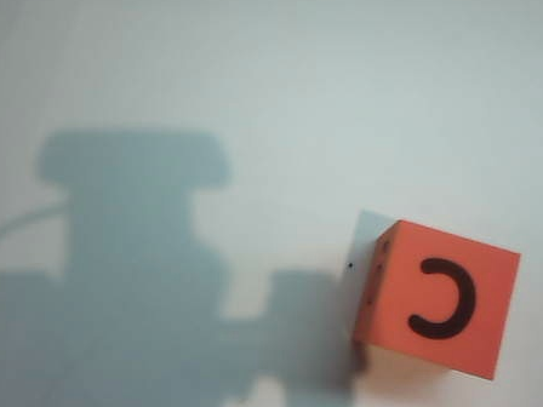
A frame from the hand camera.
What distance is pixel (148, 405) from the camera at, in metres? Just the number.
0.25
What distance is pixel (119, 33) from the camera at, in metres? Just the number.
0.29
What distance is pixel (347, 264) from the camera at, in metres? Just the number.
0.26
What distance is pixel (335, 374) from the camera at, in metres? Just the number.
0.25
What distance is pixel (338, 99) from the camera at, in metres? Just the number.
0.28
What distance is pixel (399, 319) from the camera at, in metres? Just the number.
0.21
